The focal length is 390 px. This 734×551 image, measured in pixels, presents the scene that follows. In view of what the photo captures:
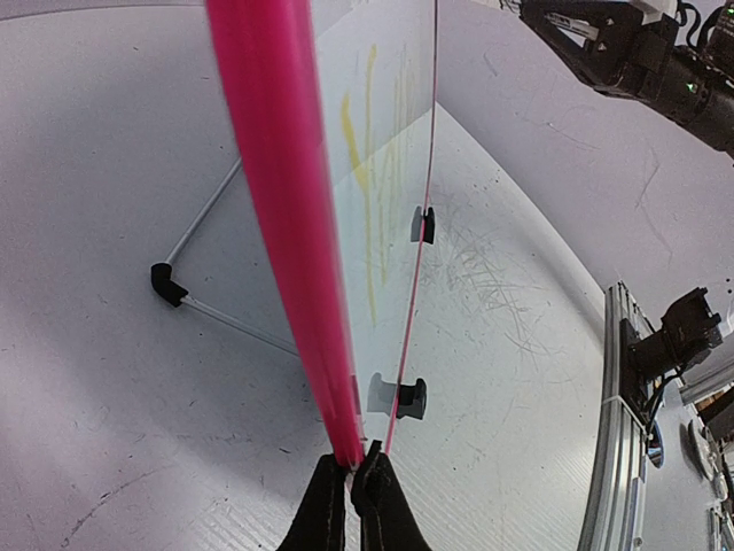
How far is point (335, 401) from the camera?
0.062 m

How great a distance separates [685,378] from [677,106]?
0.707 meters

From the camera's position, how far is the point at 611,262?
0.612 m

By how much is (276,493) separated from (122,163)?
216 millimetres

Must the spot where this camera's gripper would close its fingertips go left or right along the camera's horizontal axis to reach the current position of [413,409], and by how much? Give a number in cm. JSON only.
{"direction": "right", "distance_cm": 3.3}

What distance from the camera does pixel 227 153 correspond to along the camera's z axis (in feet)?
0.905

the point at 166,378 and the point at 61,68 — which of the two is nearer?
the point at 166,378

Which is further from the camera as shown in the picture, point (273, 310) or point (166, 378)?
point (273, 310)

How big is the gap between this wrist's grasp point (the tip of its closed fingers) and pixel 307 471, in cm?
10.4

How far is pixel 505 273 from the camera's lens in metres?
0.413

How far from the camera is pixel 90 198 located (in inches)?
7.52

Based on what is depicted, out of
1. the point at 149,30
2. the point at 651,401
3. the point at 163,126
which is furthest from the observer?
the point at 651,401

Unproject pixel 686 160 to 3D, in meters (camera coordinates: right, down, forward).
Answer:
(0.540, -0.177, 0.466)

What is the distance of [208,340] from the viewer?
0.629 ft

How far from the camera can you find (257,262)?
0.237m

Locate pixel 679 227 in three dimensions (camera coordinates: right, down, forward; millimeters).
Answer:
(559, -70, 516)

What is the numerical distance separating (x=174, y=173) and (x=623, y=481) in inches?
20.00

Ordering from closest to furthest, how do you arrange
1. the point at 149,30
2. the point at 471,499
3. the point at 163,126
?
1. the point at 471,499
2. the point at 163,126
3. the point at 149,30

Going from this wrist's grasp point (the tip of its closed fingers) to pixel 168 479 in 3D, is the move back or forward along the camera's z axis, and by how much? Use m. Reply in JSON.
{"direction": "forward", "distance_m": 0.048}

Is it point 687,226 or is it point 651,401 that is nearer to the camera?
point 651,401

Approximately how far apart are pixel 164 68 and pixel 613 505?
0.593m

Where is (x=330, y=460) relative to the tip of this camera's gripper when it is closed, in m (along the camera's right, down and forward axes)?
(-0.007, -0.006, -0.008)

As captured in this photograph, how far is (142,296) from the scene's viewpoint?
0.600 ft

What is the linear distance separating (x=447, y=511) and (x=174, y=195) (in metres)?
0.263

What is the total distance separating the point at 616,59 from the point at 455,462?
0.966 ft

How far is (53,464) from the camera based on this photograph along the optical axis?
115 millimetres

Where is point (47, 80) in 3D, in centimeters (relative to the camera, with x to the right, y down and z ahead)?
(-23.6, -14.3, 20.9)
